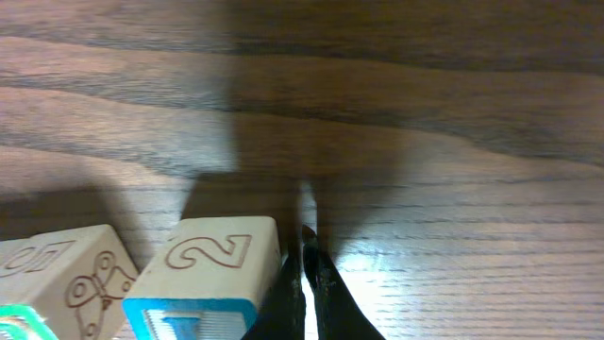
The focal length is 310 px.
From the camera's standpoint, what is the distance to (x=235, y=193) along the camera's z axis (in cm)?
8.7

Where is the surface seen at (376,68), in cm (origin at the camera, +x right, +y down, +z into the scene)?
(1.8, -2.3, 7.0)

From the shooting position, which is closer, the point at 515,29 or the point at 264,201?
the point at 515,29

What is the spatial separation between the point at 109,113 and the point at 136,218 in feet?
0.11

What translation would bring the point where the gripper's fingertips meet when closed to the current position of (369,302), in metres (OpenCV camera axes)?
(0.023, 0.009, 0.005)

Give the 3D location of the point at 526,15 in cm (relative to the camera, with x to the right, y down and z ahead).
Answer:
(4.7, -3.2, 6.3)

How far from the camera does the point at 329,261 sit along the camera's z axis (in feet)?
0.28

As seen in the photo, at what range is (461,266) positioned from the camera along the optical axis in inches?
3.58

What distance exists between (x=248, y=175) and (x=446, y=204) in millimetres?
54

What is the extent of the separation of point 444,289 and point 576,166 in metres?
0.05

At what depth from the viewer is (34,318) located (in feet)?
0.23

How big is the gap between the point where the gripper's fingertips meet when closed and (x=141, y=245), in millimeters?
52

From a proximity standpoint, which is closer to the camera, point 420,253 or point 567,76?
point 567,76

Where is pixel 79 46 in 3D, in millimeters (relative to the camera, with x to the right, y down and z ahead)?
(-53, -29, 73)

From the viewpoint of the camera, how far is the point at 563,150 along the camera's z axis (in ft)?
0.24

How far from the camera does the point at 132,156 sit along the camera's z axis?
0.277 feet

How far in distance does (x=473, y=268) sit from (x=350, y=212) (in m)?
0.04

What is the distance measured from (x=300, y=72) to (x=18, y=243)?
0.341 feet

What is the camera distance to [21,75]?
0.253 ft

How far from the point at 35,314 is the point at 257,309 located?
0.172 ft

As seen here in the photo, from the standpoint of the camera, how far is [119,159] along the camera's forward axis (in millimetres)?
85

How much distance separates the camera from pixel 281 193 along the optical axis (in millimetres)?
85

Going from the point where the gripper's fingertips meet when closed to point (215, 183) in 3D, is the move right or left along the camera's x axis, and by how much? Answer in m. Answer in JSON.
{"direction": "left", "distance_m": 0.023}

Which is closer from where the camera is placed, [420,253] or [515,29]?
[515,29]
